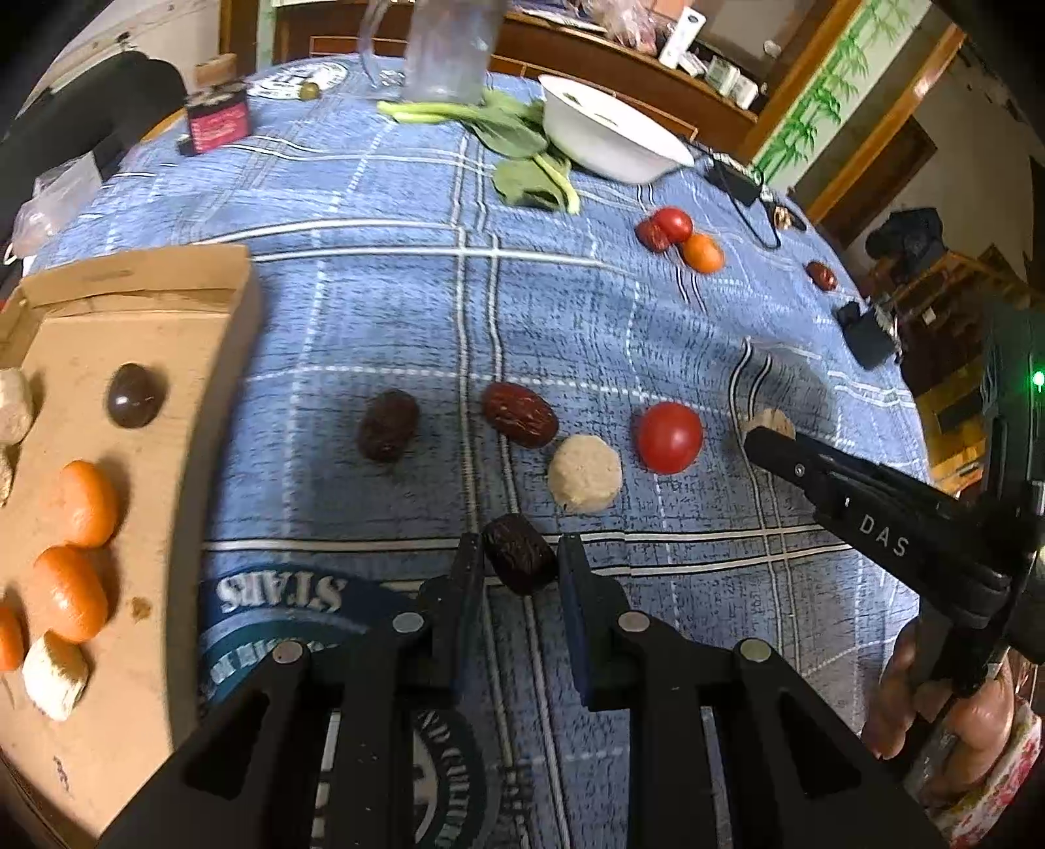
Any idea how wide the dark fruit at (524, 561) is?
1.8 centimeters

Determine the length of the dark fruit at (524, 561).
2.5 centimeters

What's the camera's distance to the dark fruit at (524, 561)?
11.4 centimeters

The cardboard tray at (197, 317) — depth?
13.8 centimeters

